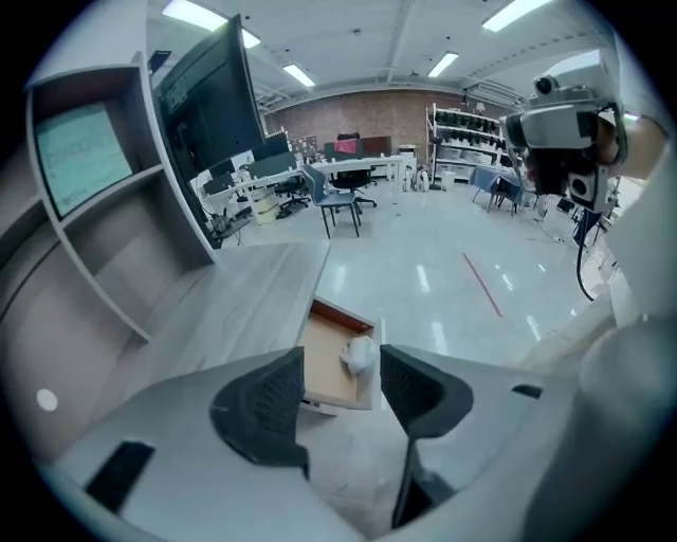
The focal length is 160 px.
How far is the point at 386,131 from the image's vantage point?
3.40m

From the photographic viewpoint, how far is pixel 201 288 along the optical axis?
0.986 ft

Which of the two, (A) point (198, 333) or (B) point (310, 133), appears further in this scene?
(B) point (310, 133)

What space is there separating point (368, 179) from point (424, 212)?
0.98 m

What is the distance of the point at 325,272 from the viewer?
1.45m

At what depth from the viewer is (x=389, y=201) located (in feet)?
8.69

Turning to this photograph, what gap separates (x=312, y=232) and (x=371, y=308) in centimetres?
138.6

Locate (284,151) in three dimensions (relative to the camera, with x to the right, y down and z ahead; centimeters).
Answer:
(-74.6, -161.2, 182.4)

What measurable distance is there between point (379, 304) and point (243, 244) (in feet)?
6.92

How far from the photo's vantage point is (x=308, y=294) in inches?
9.59

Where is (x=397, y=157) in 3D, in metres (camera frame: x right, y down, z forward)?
(0.790, -1.523, 1.822)

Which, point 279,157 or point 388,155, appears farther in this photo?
point 279,157

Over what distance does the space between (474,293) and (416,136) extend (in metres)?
4.59

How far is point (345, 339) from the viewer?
0.38m

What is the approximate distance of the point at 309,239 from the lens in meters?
1.95

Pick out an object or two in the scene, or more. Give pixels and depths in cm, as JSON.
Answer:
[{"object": "open drawer", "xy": [323, 366], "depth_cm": 29.7}]

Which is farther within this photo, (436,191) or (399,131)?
(399,131)

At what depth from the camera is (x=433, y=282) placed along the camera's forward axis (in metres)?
1.19
